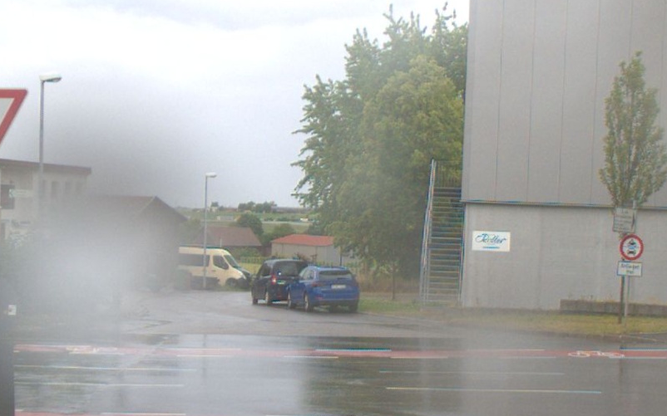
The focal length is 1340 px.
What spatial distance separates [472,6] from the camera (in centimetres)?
4405

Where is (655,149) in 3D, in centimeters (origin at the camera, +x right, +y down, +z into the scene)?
(826, -143, 3520)

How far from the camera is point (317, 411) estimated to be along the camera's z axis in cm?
1633

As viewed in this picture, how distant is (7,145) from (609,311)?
28614 mm

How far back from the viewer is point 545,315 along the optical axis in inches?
1473

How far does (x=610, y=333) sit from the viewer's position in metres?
30.9

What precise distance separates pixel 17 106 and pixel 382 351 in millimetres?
15279

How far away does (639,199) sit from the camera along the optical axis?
3541 cm

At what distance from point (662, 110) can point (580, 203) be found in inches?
148

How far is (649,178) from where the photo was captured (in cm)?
4347

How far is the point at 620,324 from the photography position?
109 feet

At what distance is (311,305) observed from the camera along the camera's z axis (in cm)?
4534

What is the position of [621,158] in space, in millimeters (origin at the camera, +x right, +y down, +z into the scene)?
(7381, -1195, 35176)

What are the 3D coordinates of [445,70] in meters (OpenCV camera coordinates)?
(6.01, -7.07, 73.77)

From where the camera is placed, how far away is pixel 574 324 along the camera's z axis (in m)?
33.4
